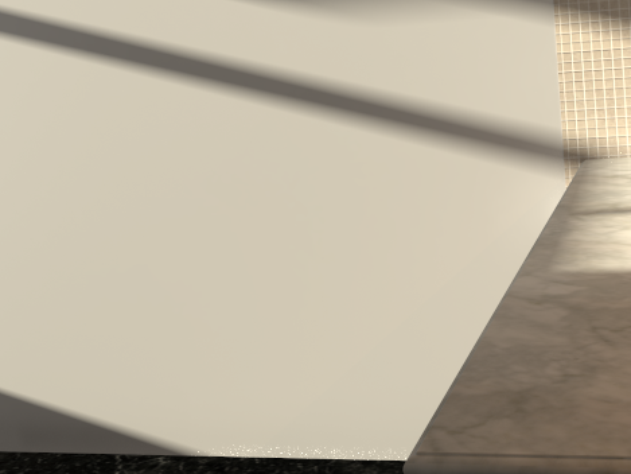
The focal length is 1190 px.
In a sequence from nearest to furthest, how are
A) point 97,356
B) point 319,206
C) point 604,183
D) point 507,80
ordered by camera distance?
1. point 604,183
2. point 507,80
3. point 319,206
4. point 97,356

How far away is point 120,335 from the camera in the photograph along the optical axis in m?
4.76

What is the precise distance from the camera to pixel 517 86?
413cm

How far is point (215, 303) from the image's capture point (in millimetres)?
4614

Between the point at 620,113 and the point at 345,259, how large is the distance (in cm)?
113

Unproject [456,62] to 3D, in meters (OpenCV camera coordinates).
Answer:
(0.50, -0.62, 4.17)

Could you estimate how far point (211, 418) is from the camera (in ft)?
15.4

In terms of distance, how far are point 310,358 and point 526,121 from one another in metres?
1.22

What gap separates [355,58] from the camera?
14.0 ft

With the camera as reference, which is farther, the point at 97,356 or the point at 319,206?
the point at 97,356

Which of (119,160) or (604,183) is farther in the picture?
(119,160)

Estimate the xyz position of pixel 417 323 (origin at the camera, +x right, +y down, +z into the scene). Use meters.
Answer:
(0.38, 0.32, 4.39)

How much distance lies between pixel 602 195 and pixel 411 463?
1.99m

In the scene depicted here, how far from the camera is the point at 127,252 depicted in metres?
4.68

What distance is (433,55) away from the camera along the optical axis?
13.8 ft

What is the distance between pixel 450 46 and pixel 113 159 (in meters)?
1.40

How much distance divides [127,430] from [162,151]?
1136 mm

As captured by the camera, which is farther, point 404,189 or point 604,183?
point 404,189

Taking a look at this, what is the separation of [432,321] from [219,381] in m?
0.89

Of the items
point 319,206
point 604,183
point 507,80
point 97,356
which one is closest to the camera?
point 604,183

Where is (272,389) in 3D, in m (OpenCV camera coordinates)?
(-0.16, 0.58, 4.61)

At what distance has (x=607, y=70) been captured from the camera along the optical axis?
4027 mm

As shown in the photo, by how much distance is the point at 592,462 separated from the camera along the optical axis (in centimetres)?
137
